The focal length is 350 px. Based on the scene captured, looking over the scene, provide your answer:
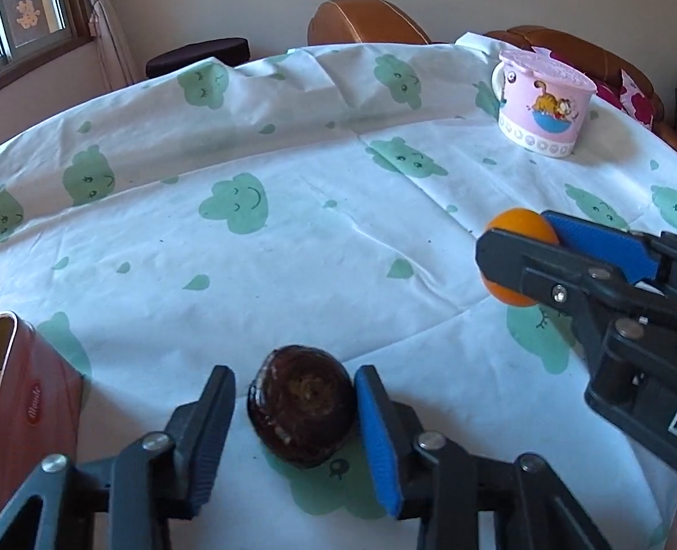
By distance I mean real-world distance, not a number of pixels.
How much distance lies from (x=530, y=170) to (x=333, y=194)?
0.176m

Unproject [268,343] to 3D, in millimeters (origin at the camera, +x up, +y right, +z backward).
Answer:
(-29, -29, -142)

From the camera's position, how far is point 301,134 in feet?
0.871

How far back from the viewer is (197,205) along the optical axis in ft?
0.694

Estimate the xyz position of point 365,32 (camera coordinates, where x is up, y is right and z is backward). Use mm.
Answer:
(828, 121, -988)

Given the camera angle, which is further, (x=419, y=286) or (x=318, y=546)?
(x=419, y=286)

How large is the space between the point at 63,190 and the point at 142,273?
0.135m

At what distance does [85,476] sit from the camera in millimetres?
56

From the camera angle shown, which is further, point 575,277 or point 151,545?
point 575,277

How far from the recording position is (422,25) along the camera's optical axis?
1.909m

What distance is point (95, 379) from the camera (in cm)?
12.4

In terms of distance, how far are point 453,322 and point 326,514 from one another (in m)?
0.096

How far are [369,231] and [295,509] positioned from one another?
0.141m

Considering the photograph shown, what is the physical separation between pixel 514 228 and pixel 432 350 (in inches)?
2.35

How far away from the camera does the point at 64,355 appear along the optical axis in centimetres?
12.8

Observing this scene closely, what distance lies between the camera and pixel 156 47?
170.5 cm

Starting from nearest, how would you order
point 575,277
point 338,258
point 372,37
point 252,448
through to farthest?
point 575,277
point 252,448
point 338,258
point 372,37

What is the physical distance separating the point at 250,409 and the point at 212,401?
0.017m

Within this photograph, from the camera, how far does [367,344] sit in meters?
0.143

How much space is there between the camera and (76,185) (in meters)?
0.211

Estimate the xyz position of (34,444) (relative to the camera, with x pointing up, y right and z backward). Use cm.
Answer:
(-6.1, -10.6, -7.7)

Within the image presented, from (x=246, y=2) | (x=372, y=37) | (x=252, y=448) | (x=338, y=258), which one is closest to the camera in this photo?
(x=252, y=448)

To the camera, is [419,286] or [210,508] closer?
[210,508]
